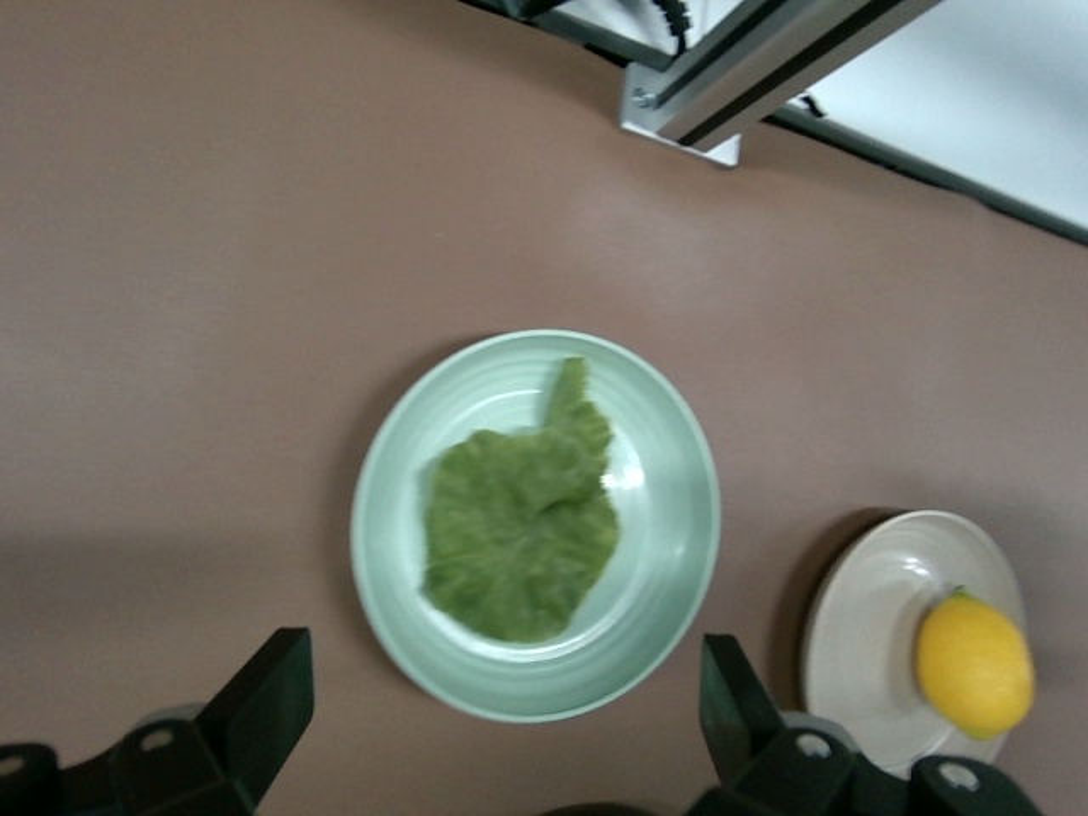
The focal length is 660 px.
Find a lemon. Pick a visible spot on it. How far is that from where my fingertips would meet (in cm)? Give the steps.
Where the fingertips would meet: pixel (507, 664), depth ≈ 16.4 cm
Lemon: pixel (971, 663), depth ≈ 41.8 cm
Forward = object depth − fingertip depth = 41.8 − 16.4 = 25.4 cm
Right of the fingertips ≈ 28.1 cm
Down from the fingertips ≈ 9.7 cm
Total distance = √(forward² + right² + down²) = √(25.4² + 28.1² + 9.7²) = 39.1 cm
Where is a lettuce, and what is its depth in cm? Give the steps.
Pixel: (519, 536)
Opposite edges: (427, 501), (609, 501)
Apparent size = 609 − 427 = 182 px
Real size ≈ 9.7 cm
Depth = focal length × real size / apparent size = 660 × 9.7 / 182 = 35.2 cm
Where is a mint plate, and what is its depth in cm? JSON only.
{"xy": [670, 510], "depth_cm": 37.5}
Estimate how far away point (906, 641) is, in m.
0.451
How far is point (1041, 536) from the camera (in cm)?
52.0
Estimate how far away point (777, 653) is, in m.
0.419
